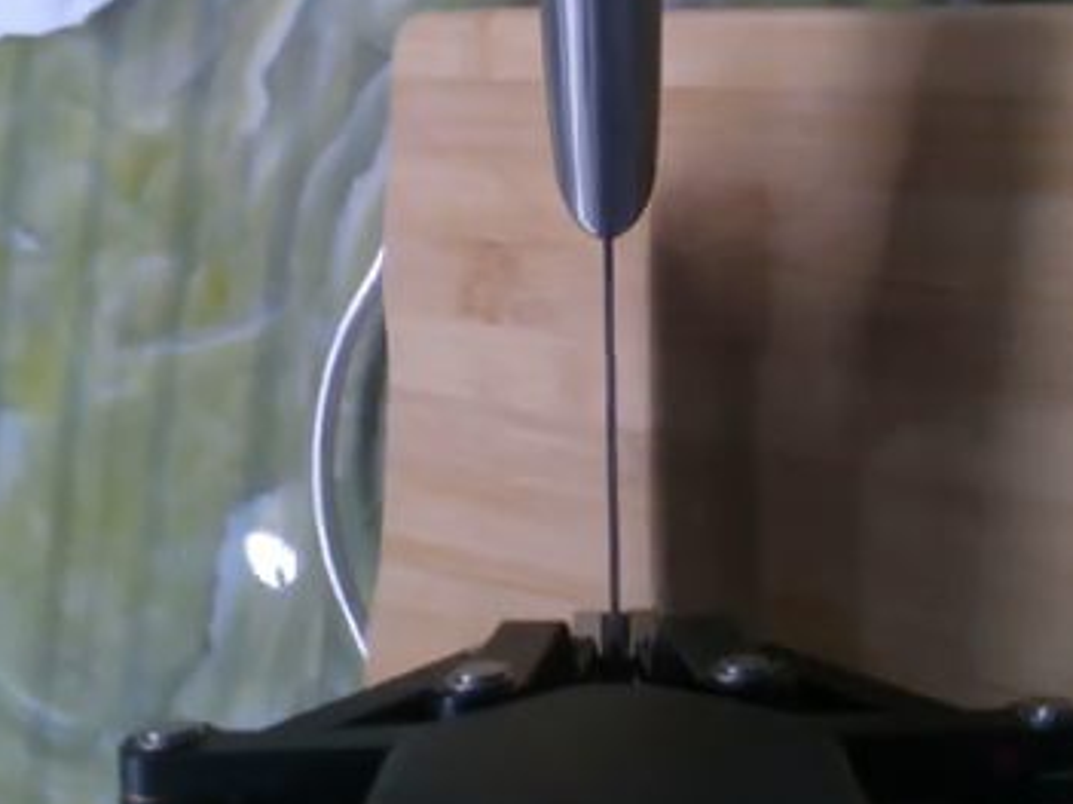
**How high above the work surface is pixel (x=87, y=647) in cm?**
Approximately 0.0 centimeters

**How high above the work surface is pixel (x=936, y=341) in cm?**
Approximately 1.9 centimeters

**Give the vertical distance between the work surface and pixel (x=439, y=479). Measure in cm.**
Approximately 1.8 centimeters

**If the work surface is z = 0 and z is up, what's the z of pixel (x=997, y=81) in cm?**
Approximately 1.8 centimeters

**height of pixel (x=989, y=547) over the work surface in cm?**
Approximately 2.0 centimeters

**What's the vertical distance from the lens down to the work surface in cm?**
Approximately 29.9 centimeters

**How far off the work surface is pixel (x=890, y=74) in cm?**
Approximately 1.8 centimeters

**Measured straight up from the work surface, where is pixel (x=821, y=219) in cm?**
Approximately 1.8 centimeters

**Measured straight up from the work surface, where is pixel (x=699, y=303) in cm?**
Approximately 1.9 centimeters

